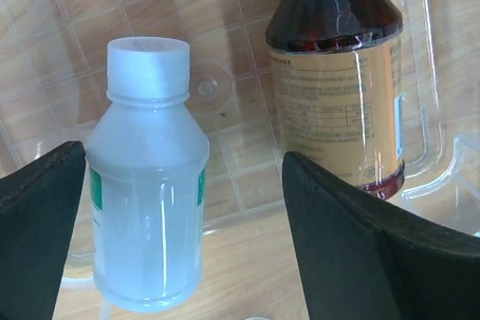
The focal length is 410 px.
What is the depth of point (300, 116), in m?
0.137
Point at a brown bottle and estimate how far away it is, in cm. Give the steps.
Location: (333, 31)
Endpoints: (271, 52), (400, 51)
Size in pixels = sqrt((400 - 271)^2 + (52 - 51)^2) = 129 px
Physical size ≈ 3.9 cm
Depth = focal length * physical size / size in pixels = 410 * 3.9 / 129 = 12.4 cm
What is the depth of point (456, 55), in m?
0.174
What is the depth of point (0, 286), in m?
0.084
